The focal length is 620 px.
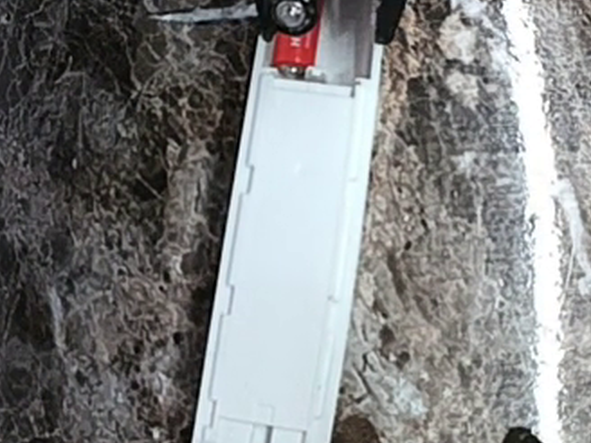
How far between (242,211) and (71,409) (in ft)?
0.242

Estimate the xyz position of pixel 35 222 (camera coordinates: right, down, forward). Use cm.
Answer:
(-7.0, 0.1, 15.8)

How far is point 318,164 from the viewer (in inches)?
5.23

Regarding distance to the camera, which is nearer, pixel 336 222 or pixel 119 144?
pixel 336 222

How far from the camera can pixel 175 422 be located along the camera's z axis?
0.150m

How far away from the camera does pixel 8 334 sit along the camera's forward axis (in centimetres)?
15.5

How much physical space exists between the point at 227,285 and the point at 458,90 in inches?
3.10

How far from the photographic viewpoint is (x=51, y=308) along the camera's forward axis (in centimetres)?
15.5

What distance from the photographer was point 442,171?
154 mm

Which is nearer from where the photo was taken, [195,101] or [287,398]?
[287,398]

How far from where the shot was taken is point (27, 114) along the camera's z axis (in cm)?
16.2

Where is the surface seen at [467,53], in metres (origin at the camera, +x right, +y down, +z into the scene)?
(0.047, -0.044, 0.157)

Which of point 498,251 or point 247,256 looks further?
point 498,251

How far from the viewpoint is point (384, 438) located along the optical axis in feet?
0.482

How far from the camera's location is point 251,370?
0.127m

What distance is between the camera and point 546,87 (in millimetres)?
155

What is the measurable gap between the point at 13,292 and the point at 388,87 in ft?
0.377

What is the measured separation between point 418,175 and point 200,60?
65mm

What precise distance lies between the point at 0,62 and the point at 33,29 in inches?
0.54

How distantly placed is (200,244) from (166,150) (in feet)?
0.086

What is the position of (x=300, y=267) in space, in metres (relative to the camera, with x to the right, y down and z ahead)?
(0.001, 0.010, 0.130)
